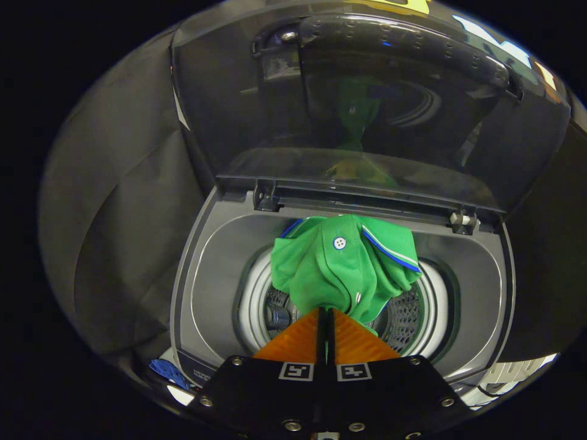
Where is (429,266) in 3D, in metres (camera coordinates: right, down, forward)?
(0.185, 0.073, 0.223)

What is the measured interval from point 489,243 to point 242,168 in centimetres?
33.1

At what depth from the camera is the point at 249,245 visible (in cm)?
26.1

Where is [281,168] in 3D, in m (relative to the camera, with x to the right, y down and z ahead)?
(-0.014, -0.064, 0.212)

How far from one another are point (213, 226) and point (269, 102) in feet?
0.551

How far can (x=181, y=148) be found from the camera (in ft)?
1.615

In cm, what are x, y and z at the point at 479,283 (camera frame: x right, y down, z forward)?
(22.7, 9.1, 15.5)

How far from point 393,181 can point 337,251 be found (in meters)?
0.110

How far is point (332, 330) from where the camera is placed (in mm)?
103

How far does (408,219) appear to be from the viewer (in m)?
0.200

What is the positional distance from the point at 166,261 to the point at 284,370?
655mm

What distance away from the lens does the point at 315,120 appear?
0.498ft

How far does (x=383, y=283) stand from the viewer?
0.146 m

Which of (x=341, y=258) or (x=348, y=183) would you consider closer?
(x=341, y=258)

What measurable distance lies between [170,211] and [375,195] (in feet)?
1.881

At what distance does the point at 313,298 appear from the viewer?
0.481 feet

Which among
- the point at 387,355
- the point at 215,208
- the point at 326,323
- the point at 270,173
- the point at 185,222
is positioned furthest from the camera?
the point at 185,222

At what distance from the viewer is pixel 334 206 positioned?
0.732 feet

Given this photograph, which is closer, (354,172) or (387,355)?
(387,355)

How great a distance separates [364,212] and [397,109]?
0.432 ft

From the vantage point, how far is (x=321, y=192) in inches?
8.82

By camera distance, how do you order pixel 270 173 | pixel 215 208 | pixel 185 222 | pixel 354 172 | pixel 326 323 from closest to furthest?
pixel 326 323 → pixel 354 172 → pixel 270 173 → pixel 215 208 → pixel 185 222

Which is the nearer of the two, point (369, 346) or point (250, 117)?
point (369, 346)
